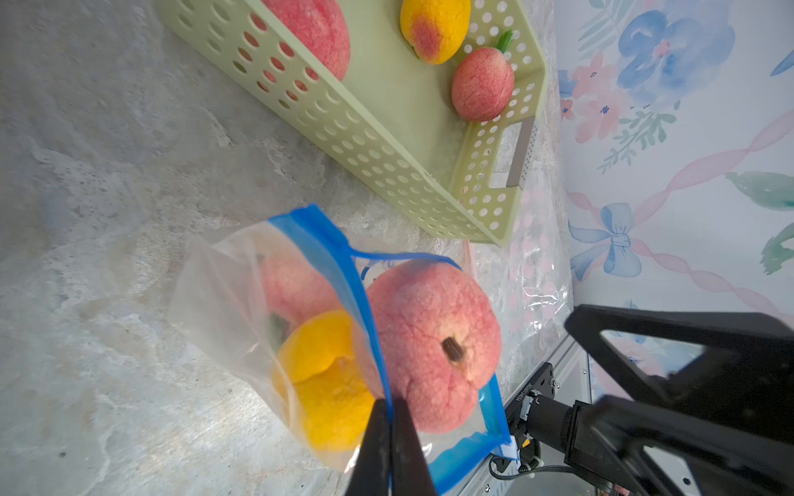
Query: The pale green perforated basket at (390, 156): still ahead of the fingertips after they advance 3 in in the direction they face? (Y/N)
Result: Y
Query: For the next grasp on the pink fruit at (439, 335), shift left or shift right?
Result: right
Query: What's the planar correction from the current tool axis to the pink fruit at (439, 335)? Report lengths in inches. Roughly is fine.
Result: right: 1 and up: 1
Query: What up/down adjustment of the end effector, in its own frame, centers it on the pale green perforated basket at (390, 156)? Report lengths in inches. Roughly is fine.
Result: up: 2
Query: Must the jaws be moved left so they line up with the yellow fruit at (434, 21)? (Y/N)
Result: N
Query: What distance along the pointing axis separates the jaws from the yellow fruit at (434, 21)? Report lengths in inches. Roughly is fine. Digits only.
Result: 10
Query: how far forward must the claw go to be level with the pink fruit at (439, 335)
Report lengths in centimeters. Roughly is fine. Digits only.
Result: 1
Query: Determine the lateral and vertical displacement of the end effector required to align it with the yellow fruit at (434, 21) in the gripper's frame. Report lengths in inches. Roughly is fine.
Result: right: 2 and up: 6
